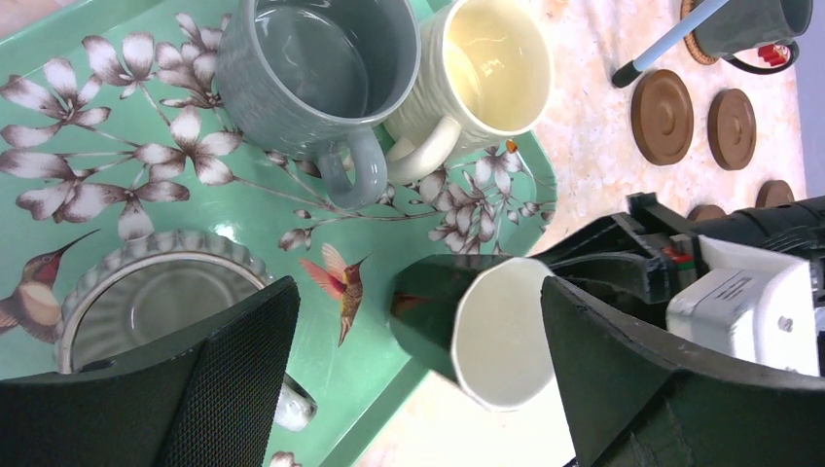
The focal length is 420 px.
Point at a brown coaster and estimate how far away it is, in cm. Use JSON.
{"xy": [660, 106], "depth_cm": 48.2}
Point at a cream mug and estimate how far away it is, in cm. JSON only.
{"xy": [493, 112], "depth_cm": 32.9}
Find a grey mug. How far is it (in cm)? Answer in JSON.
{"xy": [316, 72], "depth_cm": 28.2}
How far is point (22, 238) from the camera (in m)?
0.213
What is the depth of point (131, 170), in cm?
23.5
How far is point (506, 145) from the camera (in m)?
0.371
